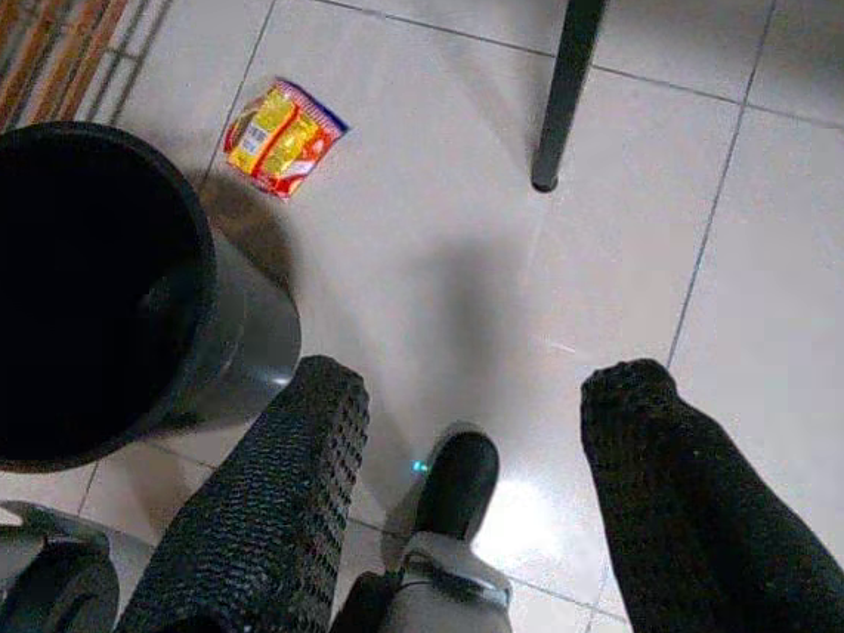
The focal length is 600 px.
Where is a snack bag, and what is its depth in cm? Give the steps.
Position in the image: (283, 133)
Edge pixels: (248, 174), (313, 99)
Apparent span = √((313 − 248)² + (174 − 99)²) = 99 px
Actual span ≈ 11.4 cm
Depth = focal length × actual span ÷ apparent span = 600 × 11.4 ÷ 99 = 69.1 cm
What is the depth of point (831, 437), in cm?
60.6
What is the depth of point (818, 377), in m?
0.614
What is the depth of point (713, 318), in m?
0.631
